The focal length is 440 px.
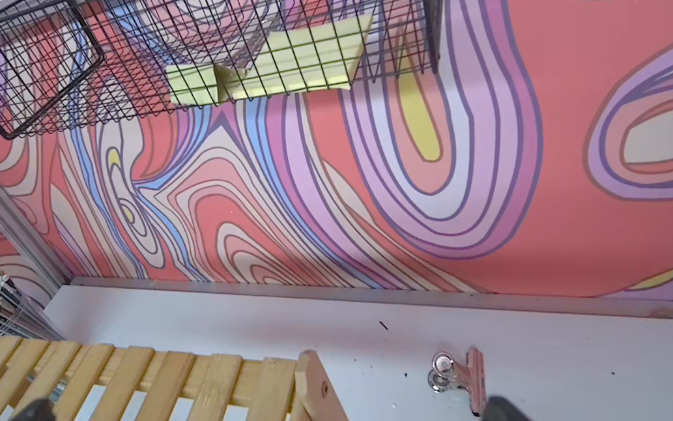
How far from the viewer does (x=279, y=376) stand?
22.0 cm

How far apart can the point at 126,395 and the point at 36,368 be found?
88mm

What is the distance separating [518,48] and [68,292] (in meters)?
0.826

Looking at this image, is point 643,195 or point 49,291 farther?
point 49,291

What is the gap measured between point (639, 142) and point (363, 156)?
0.255 meters

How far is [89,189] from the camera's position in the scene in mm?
669

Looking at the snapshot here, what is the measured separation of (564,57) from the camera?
40.5cm

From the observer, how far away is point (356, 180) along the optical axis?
54.4 centimetres

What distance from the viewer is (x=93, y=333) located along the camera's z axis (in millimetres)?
698

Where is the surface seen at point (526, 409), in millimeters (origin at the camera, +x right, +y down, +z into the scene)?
(178, 177, 473)

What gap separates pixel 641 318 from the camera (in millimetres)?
512

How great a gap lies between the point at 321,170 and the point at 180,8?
0.788 ft

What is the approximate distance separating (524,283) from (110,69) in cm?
56.1

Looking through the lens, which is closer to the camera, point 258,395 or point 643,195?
point 258,395

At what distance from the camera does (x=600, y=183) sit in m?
0.475

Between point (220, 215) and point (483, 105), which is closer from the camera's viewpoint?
point (483, 105)

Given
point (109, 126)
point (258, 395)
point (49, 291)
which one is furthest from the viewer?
point (49, 291)

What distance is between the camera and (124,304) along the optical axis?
2.395 feet

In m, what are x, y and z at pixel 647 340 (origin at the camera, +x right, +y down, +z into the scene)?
(0.300, 0.116, 0.495)

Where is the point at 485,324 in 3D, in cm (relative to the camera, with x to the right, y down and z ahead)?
(16.5, 12.0, 54.8)

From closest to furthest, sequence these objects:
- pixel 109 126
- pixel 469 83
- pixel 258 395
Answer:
pixel 258 395
pixel 469 83
pixel 109 126

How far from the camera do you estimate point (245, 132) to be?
21.09 inches

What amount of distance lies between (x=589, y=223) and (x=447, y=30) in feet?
0.817
